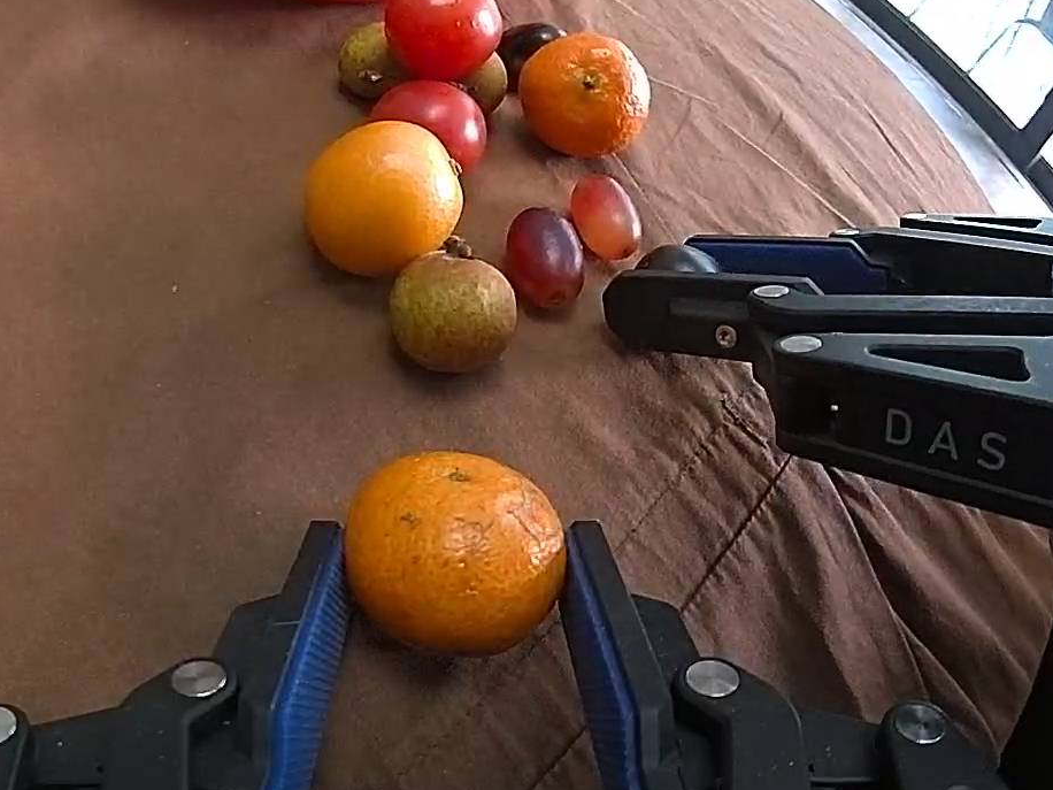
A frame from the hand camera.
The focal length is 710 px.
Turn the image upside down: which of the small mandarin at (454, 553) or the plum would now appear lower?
The plum
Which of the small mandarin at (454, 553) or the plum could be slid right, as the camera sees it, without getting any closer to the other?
The plum
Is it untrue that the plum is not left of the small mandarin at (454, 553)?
No
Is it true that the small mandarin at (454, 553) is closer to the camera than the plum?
Yes
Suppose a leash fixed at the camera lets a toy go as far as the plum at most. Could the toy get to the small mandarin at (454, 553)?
Yes
